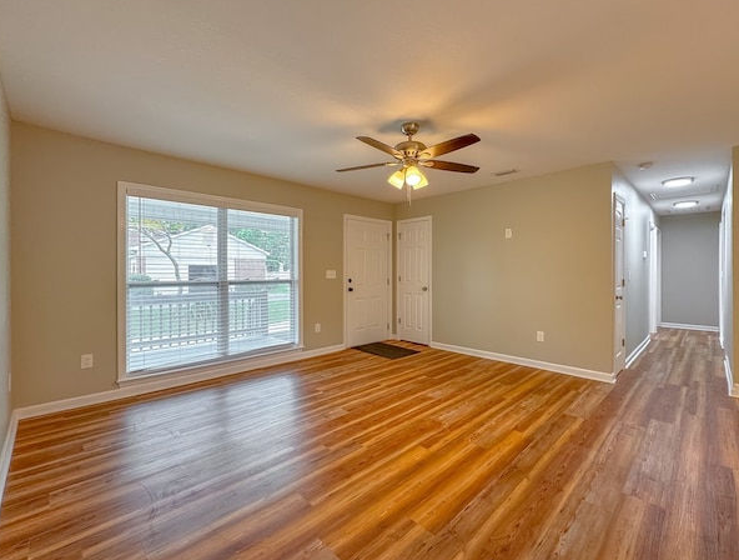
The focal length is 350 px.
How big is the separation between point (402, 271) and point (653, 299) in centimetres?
477

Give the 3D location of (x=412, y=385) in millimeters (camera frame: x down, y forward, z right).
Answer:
(1102, 3686, 448)

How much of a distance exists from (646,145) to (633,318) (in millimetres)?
2486

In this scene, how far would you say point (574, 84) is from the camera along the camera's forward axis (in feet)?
7.11

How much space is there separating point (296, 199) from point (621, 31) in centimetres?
371

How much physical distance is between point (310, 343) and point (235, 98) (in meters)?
3.27

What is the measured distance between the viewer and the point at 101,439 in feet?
8.30

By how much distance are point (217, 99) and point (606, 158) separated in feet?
12.1

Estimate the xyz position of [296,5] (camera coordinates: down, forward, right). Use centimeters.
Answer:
(-123, 155, -33)

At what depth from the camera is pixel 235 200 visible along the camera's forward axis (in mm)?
4066

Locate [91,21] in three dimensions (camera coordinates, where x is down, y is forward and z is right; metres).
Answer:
(-1.23, 1.65, -1.33)

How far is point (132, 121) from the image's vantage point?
2760mm

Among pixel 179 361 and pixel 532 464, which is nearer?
pixel 532 464

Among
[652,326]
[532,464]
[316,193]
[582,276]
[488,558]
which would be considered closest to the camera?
[488,558]

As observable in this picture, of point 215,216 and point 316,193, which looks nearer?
point 215,216

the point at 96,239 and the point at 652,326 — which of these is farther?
the point at 652,326

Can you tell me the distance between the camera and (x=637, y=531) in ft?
5.40

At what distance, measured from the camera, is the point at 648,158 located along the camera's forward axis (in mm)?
3566

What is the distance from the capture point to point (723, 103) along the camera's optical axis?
7.89ft

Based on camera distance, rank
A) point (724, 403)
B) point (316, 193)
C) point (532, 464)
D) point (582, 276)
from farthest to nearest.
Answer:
1. point (316, 193)
2. point (582, 276)
3. point (724, 403)
4. point (532, 464)

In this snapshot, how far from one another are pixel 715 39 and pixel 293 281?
13.9 ft

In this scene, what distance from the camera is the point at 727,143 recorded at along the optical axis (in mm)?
3141

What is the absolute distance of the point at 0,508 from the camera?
180 centimetres
